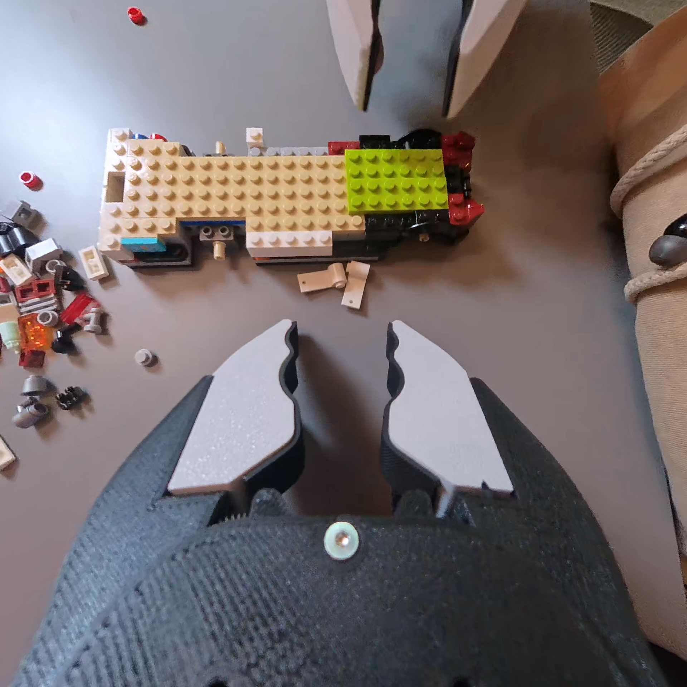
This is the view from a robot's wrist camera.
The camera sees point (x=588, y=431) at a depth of 14.7 cm.
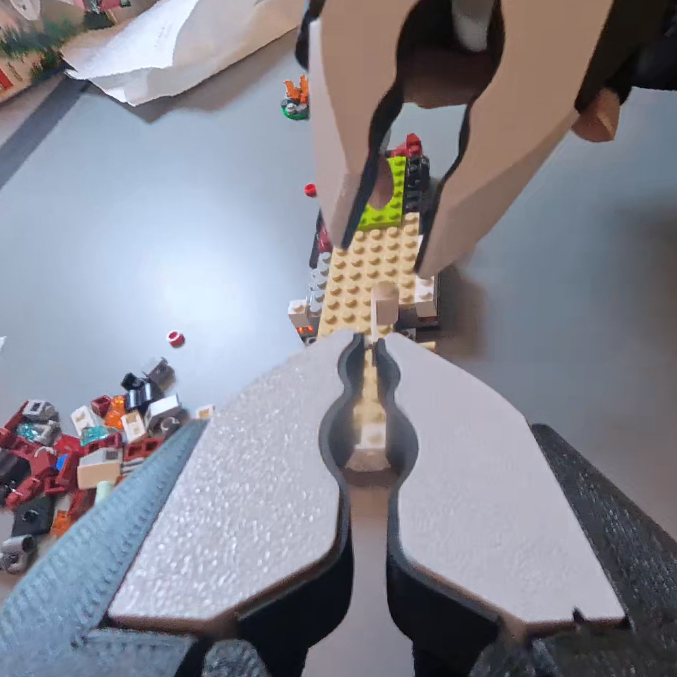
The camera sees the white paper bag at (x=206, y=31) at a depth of 42.5 cm.
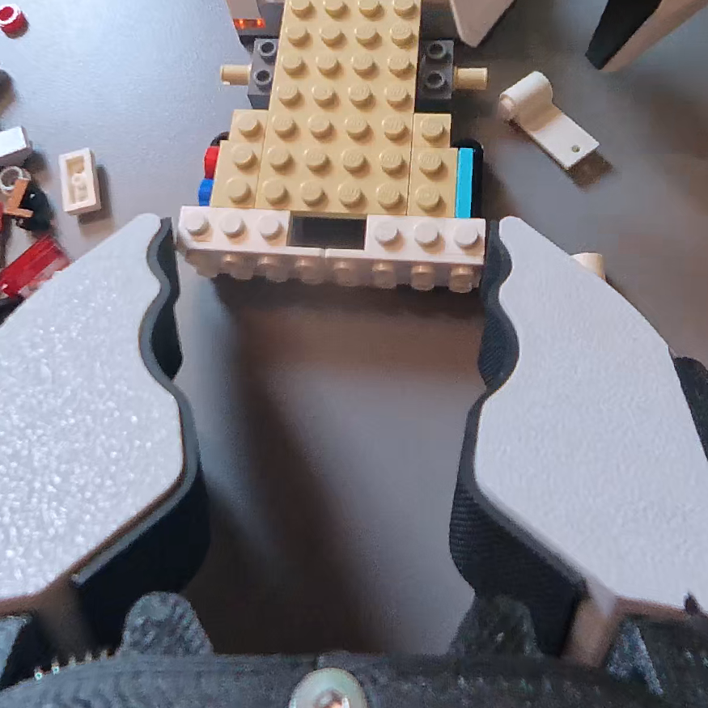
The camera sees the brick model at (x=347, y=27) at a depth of 14.1 cm.
